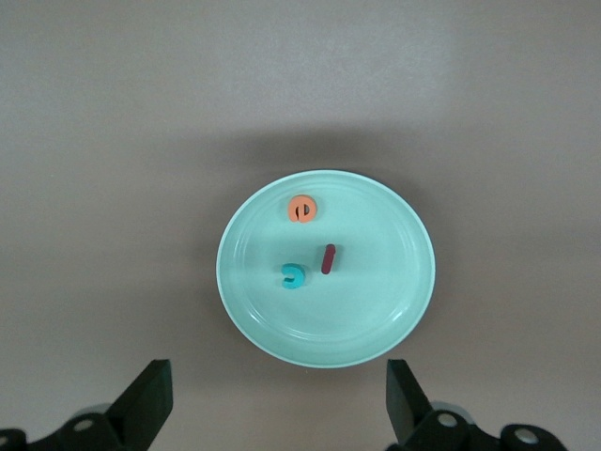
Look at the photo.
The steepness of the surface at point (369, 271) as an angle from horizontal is 2°.
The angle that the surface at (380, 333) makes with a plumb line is 54°.
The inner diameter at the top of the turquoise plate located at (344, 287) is 18.8 cm.
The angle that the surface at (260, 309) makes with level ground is 26°.
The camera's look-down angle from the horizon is 72°.
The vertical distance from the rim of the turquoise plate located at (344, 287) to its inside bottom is 2.2 cm.
